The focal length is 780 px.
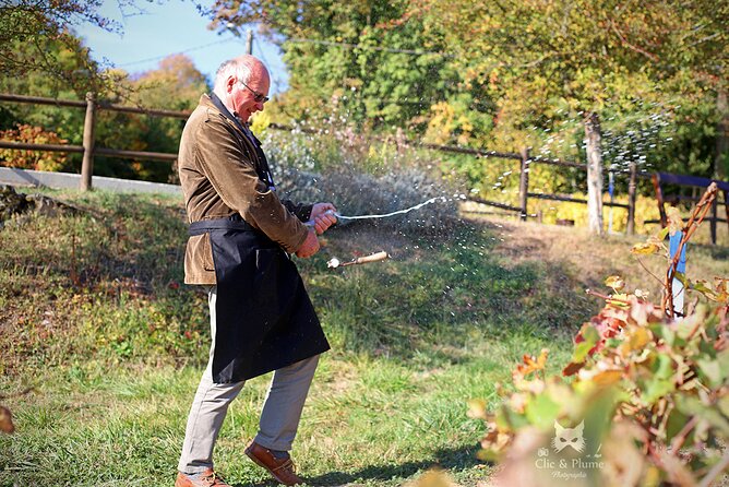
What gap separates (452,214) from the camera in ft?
29.7

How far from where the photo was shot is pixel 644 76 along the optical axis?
380 inches

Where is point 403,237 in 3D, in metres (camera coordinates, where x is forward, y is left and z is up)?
(8.41, -0.42, 0.06)

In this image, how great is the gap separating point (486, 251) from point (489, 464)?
530 cm

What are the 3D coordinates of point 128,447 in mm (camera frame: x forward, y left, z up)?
(3729, 1132, -975)

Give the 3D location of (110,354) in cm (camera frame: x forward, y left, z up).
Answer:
(535, 174, -76)

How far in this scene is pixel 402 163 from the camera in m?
9.81

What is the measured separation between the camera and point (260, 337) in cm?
319

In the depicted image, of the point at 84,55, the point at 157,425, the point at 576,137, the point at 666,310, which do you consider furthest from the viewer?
the point at 576,137

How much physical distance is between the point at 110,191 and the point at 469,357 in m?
4.69

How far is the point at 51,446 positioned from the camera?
3695 mm

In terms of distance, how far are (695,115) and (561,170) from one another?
5190mm

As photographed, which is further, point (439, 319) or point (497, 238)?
point (497, 238)

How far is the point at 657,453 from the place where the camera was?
1.31 metres

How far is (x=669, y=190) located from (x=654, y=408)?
778 inches

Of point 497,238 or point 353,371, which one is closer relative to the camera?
point 353,371

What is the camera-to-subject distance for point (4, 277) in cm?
597

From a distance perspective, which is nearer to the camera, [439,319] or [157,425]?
[157,425]

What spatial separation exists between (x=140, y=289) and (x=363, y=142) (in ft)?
14.6

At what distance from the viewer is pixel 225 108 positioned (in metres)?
3.26

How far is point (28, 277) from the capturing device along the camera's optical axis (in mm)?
6043

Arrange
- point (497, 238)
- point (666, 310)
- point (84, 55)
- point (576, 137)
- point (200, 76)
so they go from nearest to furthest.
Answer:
1. point (666, 310)
2. point (84, 55)
3. point (497, 238)
4. point (576, 137)
5. point (200, 76)

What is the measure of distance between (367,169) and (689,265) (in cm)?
446
